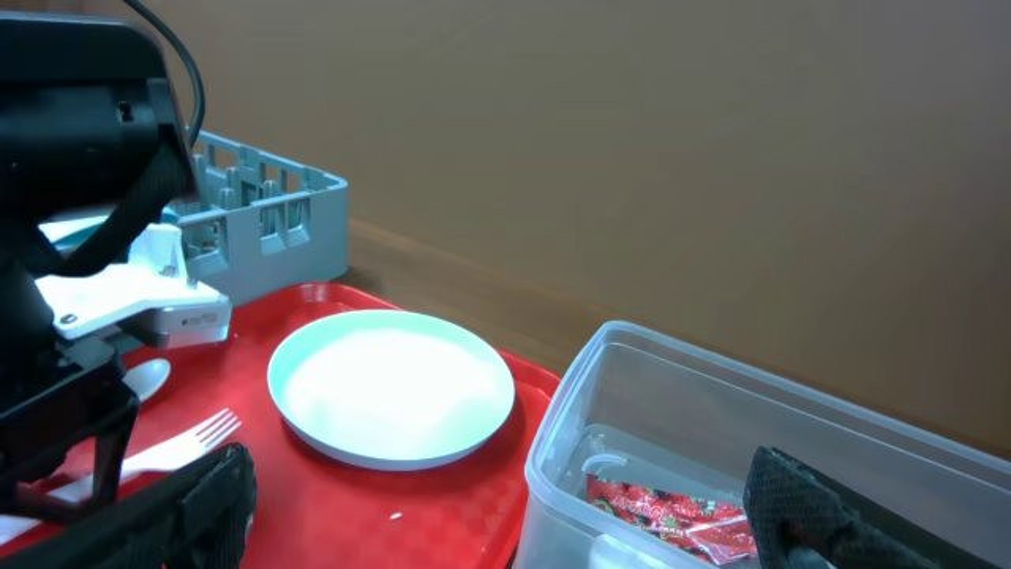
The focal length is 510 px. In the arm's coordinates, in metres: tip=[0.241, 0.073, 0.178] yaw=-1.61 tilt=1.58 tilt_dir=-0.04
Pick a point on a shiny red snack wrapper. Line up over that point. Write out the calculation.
Shiny red snack wrapper: pixel (700, 523)
Where the gripper would land: below the image
Offset right in the image ~ 0.165 m
Offset up in the image ~ 0.160 m
Image right, in the arm's axes = (cos(yaw), sin(yaw)) = (cos(-1.61), sin(-1.61)) = (-0.039, -0.999)
Image up, in the arm's axes = (-sin(yaw), cos(yaw)) = (0.999, -0.039)
Move = offset right * image right + offset up * image up = 0.165 * (-0.039, -0.999) + 0.160 * (0.999, -0.039) = (0.153, -0.171) m
Target = tip + move = (0.241, 0.073) + (0.153, -0.171) = (0.394, -0.098) m
Distance to move = sqrt(0.153**2 + (-0.171)**2) = 0.229 m
Lined up to begin with (within 0.02 m)? 0.229 >= 0.02, so no
